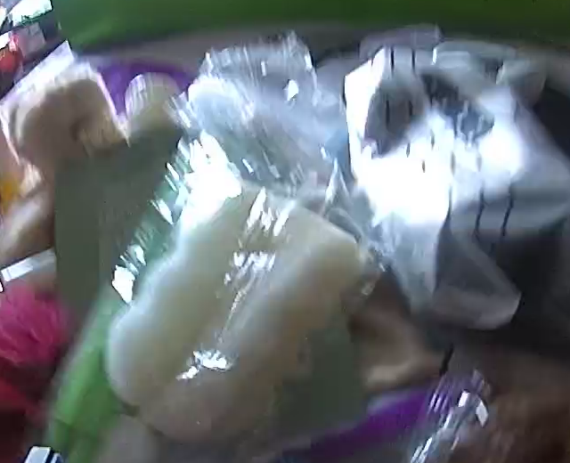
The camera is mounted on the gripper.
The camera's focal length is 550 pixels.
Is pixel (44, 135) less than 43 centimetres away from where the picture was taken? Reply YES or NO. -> YES
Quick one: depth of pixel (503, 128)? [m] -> roughly 0.156 metres
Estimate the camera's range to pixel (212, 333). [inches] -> roughly 5.1 inches
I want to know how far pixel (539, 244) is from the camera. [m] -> roughly 0.135 metres
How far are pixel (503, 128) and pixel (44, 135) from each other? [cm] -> roughly 16.1 centimetres
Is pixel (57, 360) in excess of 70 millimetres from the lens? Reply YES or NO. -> YES
